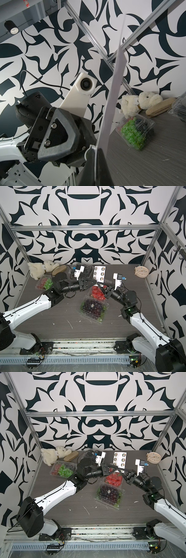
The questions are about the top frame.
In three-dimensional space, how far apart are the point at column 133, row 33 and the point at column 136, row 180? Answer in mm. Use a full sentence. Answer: The distance of the point at column 133, row 33 from the point at column 136, row 180 is about 617 mm.
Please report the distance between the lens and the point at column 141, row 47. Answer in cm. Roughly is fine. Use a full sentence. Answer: The point at column 141, row 47 sits 58 cm from the camera.
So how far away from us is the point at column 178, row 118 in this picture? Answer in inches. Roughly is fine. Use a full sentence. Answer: The point at column 178, row 118 is at a depth of 18 in.
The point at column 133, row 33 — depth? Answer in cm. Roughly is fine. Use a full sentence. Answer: The range from the camera to the point at column 133, row 33 is 54 cm.
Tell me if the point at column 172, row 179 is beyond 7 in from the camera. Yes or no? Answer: yes
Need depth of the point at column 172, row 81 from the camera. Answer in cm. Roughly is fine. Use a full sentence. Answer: The range from the camera to the point at column 172, row 81 is 56 cm.
